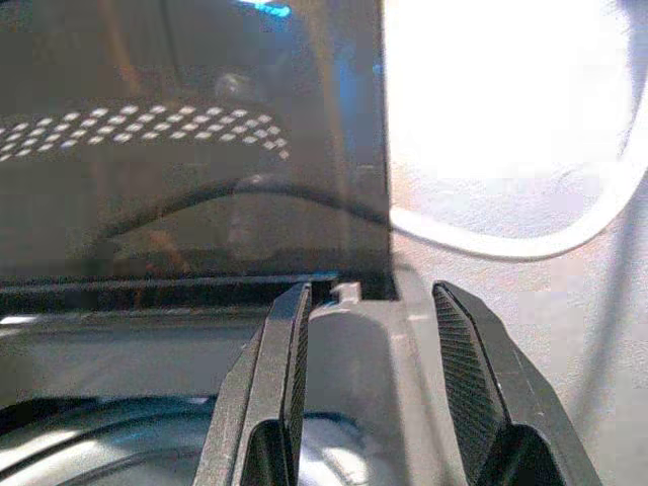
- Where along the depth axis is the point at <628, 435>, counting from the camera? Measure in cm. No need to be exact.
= 51
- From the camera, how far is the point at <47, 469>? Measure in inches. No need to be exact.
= 16
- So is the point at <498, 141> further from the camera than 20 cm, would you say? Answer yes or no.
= Yes
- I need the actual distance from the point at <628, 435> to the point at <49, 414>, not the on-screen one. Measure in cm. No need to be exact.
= 65
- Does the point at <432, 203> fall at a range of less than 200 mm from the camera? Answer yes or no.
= No
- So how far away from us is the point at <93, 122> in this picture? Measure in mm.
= 303
